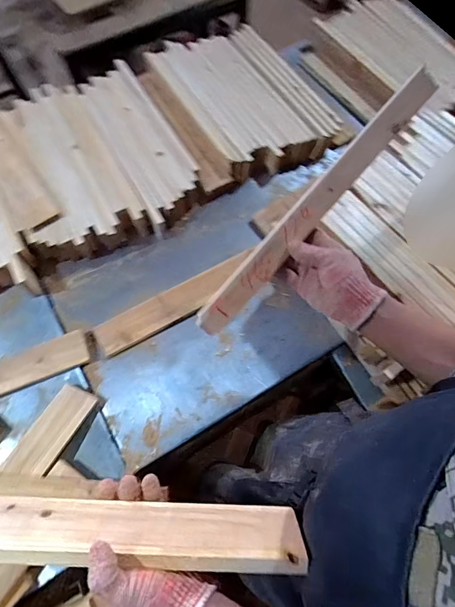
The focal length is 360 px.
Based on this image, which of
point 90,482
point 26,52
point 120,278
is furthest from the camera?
point 26,52

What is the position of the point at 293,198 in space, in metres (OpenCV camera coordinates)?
(0.176, -0.278, 0.968)

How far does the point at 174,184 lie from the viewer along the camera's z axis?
92.7 cm

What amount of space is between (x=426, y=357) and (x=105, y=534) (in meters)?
0.44

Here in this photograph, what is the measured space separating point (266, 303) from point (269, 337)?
0.08m

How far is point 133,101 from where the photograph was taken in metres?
1.03

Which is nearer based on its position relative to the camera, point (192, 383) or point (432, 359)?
point (432, 359)

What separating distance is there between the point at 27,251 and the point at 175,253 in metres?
0.35

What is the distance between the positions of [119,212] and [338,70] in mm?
1058

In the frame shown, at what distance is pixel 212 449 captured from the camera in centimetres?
134.1

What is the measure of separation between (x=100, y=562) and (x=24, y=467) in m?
0.44

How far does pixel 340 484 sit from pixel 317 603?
10.3 centimetres

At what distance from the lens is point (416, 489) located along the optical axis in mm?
258

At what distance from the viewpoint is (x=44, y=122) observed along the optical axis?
102.4cm

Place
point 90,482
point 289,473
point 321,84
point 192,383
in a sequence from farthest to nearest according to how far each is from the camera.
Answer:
point 321,84 → point 192,383 → point 90,482 → point 289,473

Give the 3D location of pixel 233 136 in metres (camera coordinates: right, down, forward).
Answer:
(0.017, -0.454, 0.990)

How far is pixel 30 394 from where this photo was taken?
2.626 feet

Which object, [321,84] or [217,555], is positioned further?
[321,84]

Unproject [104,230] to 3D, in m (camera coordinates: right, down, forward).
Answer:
(-0.293, -0.174, 0.870)

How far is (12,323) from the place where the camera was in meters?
0.85

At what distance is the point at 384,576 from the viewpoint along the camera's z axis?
0.779 feet

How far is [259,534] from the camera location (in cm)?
41.1

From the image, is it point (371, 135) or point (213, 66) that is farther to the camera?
point (213, 66)
